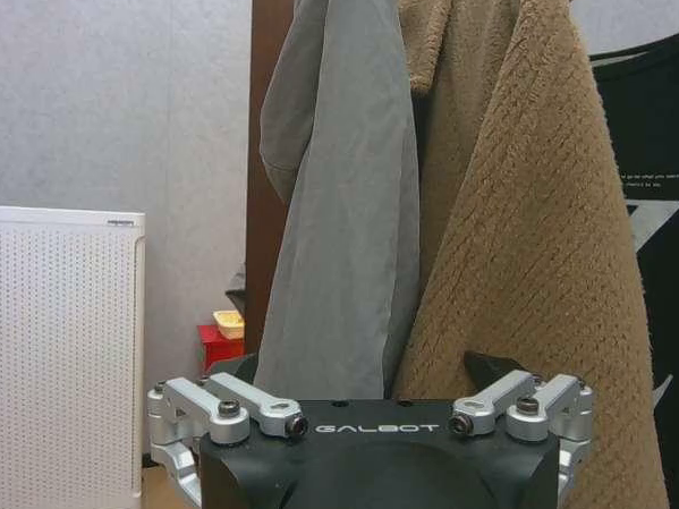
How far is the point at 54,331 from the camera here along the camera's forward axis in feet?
4.163

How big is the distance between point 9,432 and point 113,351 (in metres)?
0.337

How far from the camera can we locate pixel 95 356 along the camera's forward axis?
131.9cm

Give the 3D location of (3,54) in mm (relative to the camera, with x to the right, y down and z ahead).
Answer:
(-1113, -662, 1479)

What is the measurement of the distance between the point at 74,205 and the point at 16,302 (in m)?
0.496

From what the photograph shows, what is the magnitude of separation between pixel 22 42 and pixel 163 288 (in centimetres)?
96.2

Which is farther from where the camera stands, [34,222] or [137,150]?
[137,150]

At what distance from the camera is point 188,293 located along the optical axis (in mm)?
1811

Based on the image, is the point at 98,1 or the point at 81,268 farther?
the point at 98,1

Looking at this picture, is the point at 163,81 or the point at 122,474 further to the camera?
the point at 163,81

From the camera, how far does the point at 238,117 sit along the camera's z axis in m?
1.820

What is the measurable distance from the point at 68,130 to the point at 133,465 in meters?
1.161

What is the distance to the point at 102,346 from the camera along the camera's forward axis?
1325 mm

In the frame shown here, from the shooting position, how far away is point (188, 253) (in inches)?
70.66

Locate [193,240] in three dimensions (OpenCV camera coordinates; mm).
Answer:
(-587, -54, 1796)

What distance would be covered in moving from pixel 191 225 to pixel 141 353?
58.8cm

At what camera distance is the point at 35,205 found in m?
1.532

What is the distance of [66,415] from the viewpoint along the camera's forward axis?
130.0cm

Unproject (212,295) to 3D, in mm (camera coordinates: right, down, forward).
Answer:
(-526, 169, 1852)

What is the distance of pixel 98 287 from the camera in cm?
130.6

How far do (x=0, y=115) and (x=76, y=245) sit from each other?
625mm
